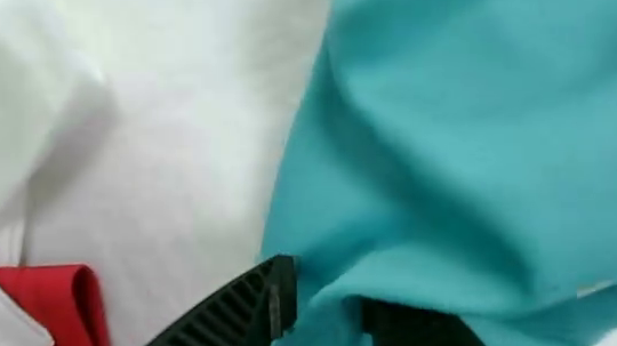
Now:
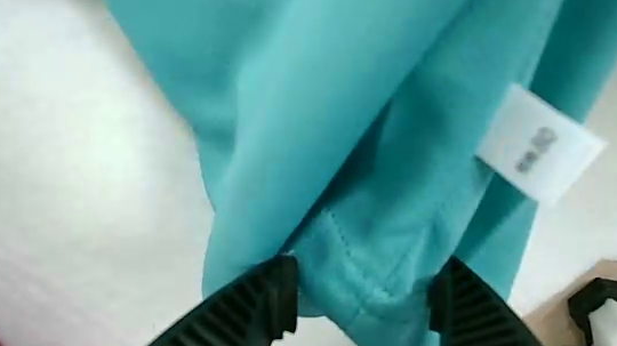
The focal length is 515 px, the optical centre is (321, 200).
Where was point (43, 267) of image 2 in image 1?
hidden
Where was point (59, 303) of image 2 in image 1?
out of view
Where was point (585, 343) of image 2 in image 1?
out of view
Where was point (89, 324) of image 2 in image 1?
out of view
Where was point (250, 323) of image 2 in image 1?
on the gripper
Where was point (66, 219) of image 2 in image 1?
hidden
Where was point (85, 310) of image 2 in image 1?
out of view
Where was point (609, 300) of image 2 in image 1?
out of view
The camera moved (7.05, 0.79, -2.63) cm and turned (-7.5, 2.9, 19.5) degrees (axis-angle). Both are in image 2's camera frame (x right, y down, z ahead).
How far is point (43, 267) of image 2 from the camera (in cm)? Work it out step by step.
In image 1: hidden, so can't triangulate
Depth ≈ 18.4 cm
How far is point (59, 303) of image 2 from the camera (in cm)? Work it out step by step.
In image 1: out of view, so can't triangulate
Depth ≈ 18.9 cm
